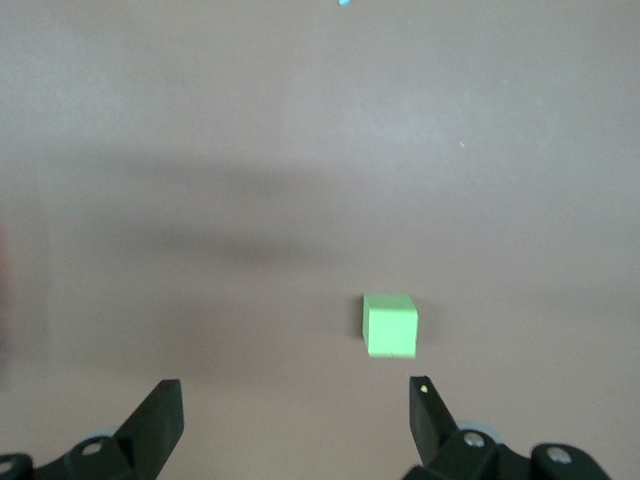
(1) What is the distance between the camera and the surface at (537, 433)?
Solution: Approximately 56.7 cm.
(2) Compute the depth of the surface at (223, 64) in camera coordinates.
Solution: Somewhere near 46.5 cm.
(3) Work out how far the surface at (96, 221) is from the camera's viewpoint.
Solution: 51.5 cm from the camera.
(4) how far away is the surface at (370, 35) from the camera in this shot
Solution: 45.3 cm.
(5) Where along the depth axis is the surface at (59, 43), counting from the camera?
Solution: The depth is 46.5 cm.
